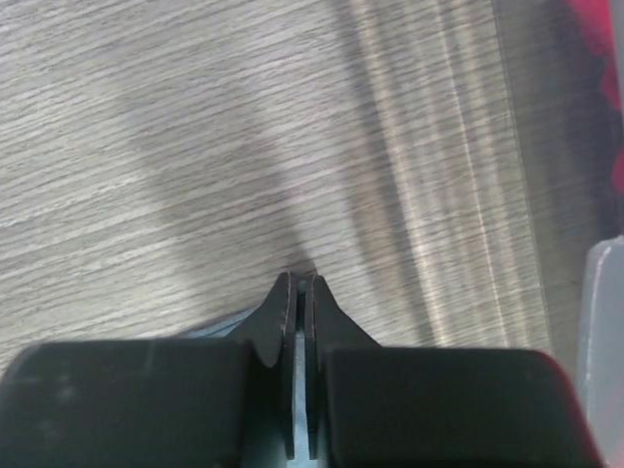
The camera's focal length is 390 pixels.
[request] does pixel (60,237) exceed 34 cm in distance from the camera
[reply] No.
